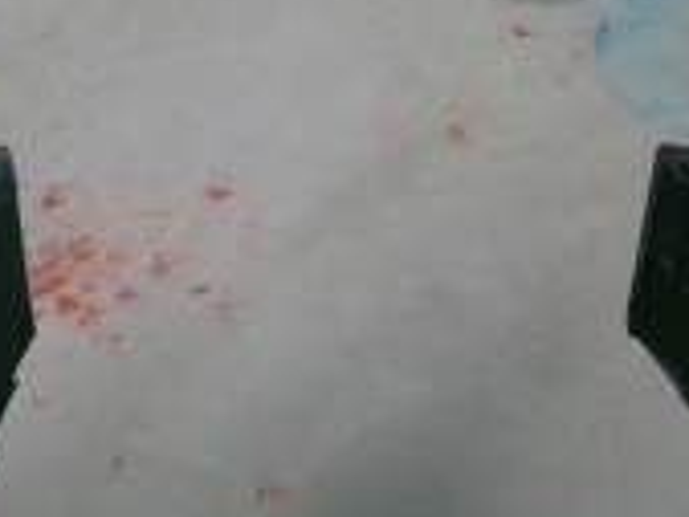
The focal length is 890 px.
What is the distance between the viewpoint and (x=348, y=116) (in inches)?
6.75

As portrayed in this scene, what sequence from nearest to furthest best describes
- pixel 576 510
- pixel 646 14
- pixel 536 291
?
pixel 576 510 < pixel 536 291 < pixel 646 14

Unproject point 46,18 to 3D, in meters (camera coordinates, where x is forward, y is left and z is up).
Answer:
(0.197, 0.068, 0.055)

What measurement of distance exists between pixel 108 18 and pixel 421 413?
0.381ft

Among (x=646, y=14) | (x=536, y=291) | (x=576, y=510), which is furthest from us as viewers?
(x=646, y=14)

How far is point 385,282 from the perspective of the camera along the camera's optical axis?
5.93 inches

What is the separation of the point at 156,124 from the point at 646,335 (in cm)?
10.6

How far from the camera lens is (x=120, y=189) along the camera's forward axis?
167 millimetres

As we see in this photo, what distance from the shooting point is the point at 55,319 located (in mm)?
152

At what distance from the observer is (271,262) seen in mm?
155

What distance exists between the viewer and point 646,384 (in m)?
0.14

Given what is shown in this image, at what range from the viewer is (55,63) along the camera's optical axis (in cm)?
18.8

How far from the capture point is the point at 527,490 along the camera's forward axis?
129mm

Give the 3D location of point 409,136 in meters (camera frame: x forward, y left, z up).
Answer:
(0.168, -0.012, 0.023)

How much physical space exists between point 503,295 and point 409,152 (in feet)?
0.11

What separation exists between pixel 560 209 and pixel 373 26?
0.06m

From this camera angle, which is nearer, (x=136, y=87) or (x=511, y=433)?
(x=511, y=433)

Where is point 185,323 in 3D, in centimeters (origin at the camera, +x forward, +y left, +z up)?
(14.9, 2.7, -1.1)

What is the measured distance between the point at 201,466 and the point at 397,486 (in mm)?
30

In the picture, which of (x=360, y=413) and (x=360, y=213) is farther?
(x=360, y=213)

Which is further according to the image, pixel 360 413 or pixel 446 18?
pixel 446 18

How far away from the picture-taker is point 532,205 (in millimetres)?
157
